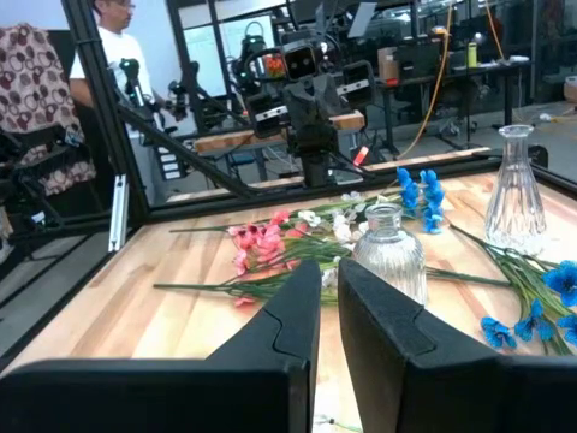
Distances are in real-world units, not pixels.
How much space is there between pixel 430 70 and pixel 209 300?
2202 millimetres

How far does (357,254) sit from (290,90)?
27.7cm

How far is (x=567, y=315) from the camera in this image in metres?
0.269

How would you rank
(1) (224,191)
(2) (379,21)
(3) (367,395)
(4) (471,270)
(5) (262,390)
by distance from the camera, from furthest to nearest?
1. (2) (379,21)
2. (1) (224,191)
3. (4) (471,270)
4. (3) (367,395)
5. (5) (262,390)

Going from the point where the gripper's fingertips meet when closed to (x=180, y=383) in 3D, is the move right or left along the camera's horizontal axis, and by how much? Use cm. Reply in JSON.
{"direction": "left", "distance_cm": 2.2}

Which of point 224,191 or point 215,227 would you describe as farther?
point 224,191

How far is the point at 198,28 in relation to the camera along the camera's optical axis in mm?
1320

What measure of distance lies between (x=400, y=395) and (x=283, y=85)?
0.514m

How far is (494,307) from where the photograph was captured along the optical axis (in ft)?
1.082

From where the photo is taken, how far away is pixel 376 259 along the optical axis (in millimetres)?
296

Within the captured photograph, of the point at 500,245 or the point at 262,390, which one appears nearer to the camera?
the point at 262,390

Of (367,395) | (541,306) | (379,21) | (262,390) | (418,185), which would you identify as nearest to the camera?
(262,390)

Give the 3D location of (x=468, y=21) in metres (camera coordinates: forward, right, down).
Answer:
(2.393, 1.138, -1.236)

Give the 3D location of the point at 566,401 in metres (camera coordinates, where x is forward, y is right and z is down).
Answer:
(0.033, 0.025, 0.016)

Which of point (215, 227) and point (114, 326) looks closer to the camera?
point (114, 326)

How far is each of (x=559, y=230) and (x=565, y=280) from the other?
19.8 cm

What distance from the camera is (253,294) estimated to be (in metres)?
0.393

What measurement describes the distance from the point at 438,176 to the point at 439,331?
1.909 ft

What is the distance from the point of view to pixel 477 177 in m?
0.592

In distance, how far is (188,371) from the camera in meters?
0.033

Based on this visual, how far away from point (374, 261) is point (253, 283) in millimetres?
151

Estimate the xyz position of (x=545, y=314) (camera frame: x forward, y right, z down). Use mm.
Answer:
(284, 193, 74)

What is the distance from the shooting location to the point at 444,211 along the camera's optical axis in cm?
50.7

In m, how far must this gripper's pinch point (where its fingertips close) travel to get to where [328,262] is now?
0.290

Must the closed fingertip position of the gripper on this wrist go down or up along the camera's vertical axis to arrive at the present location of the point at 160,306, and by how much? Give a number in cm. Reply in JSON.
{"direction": "down", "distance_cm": 7.8}

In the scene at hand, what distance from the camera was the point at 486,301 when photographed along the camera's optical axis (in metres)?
0.339

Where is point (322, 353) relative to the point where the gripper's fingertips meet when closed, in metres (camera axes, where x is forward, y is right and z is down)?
(0.211, 0.016, 0.095)
